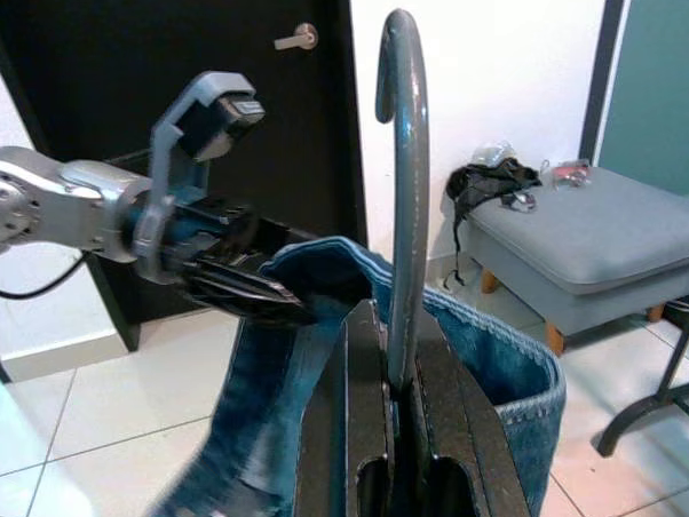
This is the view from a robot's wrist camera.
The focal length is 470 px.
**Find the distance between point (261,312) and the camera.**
23.2 cm or so.

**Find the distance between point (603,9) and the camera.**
115.9 cm or so.

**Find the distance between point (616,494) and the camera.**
89.2 cm or so.

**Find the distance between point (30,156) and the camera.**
29.3 cm or so.

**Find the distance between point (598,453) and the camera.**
92.4 cm or so.

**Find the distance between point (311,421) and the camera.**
7.1 cm or so.

